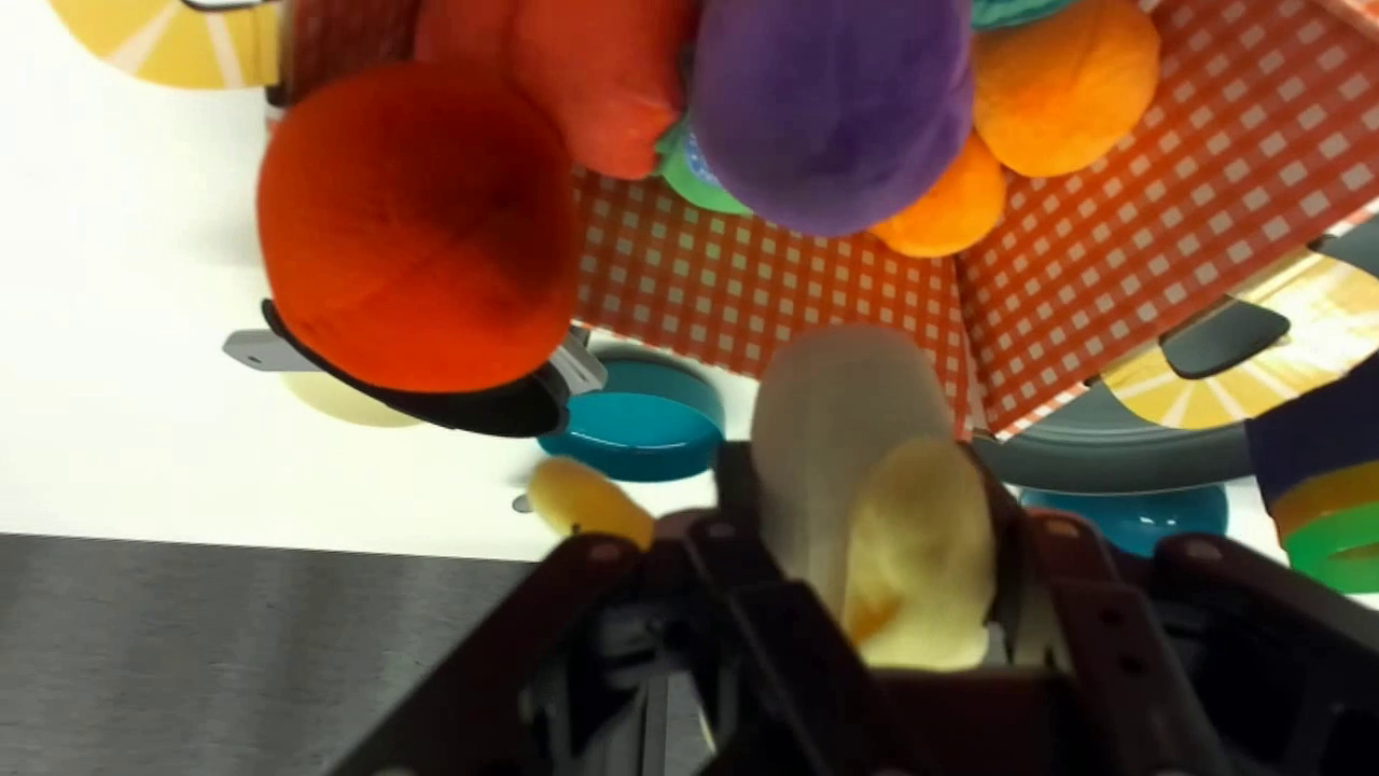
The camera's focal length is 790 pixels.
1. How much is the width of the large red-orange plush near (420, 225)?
The width of the large red-orange plush near (420, 225) is 75 millimetres.
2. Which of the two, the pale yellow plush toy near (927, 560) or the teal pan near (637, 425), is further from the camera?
Comparing the teal pan near (637, 425) and the pale yellow plush toy near (927, 560), the more distant object is the teal pan.
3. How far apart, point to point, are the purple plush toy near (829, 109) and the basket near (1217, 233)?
Measured in 3D, the distance from the purple plush toy near (829, 109) to the basket near (1217, 233) is 143 millimetres.
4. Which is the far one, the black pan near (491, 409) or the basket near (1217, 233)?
Given the black pan near (491, 409) and the basket near (1217, 233), the farther one from the lens is the black pan.
